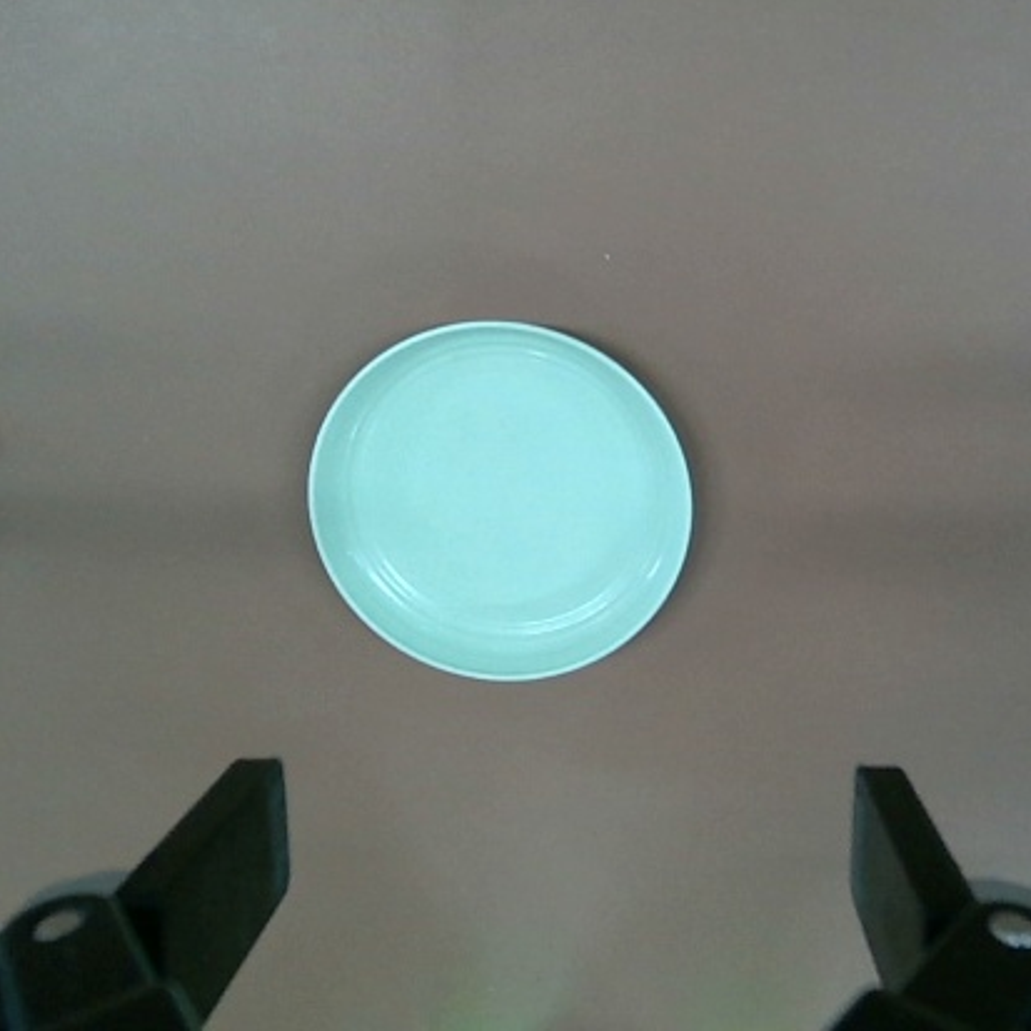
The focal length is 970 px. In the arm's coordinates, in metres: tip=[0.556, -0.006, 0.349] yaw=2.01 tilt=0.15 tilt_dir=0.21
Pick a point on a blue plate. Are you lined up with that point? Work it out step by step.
Blue plate: at (500, 493)
Spot straight below the gripper: (636, 383)
Offset right in the picture ≈ -0.074 m
Offset up in the picture ≈ -0.064 m
Picture right, in the arm's axes = (cos(yaw), sin(yaw)) = (cos(2.01), sin(2.01)) = (-0.425, 0.905)
Picture up, in the arm's axes = (-sin(yaw), cos(yaw)) = (-0.905, -0.425)
Move = offset right × picture right + offset up × picture up = -0.074 × (-0.425, 0.905) + (-0.064) × (-0.905, -0.425) = (0.089, -0.040) m
New position = tip + move = (0.556, -0.006) + (0.089, -0.040) = (0.645, -0.046) m
Distance to move = √(0.089² + (-0.040)²) = 0.098 m
Lined up (within 0.02 m)? 0.098 ≥ 0.02, so no
